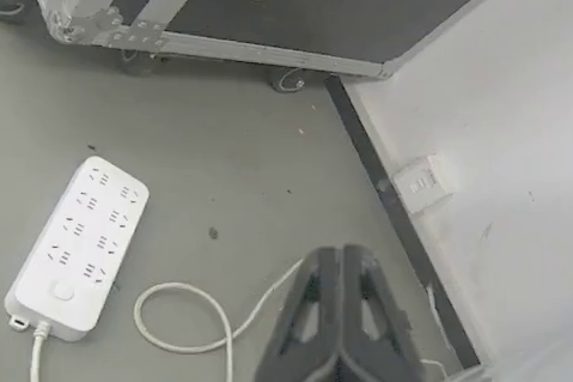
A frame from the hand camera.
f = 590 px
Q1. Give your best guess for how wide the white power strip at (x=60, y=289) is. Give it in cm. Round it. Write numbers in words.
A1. ten centimetres

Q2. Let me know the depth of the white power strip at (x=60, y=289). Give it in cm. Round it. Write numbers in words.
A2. sixty-six centimetres

